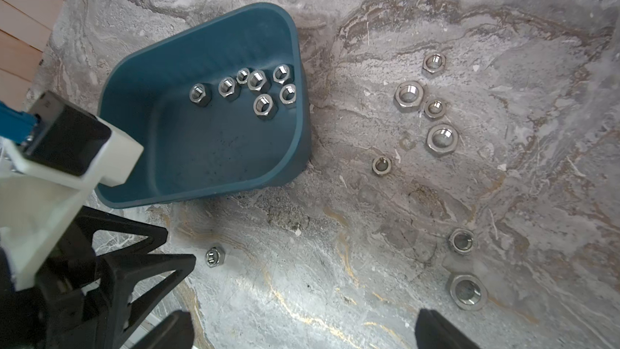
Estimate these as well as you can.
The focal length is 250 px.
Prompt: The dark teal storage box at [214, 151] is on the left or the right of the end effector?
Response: Left for the dark teal storage box at [214, 151].

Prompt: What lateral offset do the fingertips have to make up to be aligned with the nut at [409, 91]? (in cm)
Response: Close to 9.6 centimetres right.

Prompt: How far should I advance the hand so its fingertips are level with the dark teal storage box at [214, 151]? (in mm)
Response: Looks like 219 millimetres.

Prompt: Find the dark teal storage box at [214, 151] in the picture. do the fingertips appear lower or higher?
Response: The fingertips are lower in the picture.

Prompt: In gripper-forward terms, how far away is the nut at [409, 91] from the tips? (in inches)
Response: 7.2 inches more.

